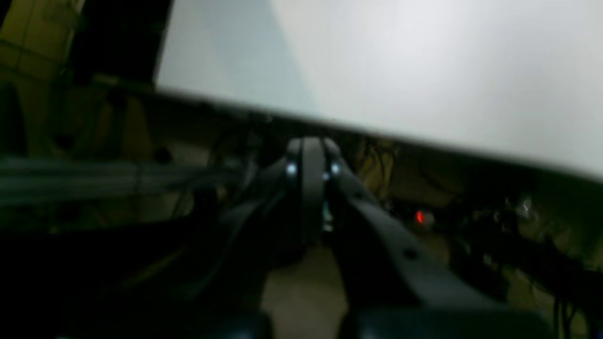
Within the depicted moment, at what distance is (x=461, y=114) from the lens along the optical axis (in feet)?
0.565

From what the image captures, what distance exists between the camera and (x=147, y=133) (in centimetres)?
119.5

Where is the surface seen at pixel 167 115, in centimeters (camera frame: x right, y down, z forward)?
(-63.3, -26.0, 116.0)

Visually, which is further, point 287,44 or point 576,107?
point 287,44

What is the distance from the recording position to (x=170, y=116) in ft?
3.787

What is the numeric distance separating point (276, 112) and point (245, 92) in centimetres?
3.6

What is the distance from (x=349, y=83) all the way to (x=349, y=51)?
2.5 centimetres

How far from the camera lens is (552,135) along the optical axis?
0.511ft

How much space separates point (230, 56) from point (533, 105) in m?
0.235

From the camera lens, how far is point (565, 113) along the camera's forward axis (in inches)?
6.07

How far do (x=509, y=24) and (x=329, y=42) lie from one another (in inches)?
4.81

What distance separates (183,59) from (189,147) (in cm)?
94.9

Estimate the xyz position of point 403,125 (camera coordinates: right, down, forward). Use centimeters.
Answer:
(7.0, -3.4, 18.4)

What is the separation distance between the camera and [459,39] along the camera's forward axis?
6.89 inches

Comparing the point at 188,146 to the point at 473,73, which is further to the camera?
the point at 188,146

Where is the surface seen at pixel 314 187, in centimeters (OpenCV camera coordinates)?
(0.3, 0.6, 9.8)

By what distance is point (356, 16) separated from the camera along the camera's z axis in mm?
199

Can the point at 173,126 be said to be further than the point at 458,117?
Yes

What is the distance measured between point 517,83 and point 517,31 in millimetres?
35

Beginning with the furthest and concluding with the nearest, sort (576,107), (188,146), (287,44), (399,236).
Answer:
(188,146)
(287,44)
(576,107)
(399,236)

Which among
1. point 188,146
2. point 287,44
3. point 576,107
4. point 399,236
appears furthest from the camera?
point 188,146

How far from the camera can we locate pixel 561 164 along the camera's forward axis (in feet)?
0.505

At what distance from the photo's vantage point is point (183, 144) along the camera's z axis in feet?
3.696
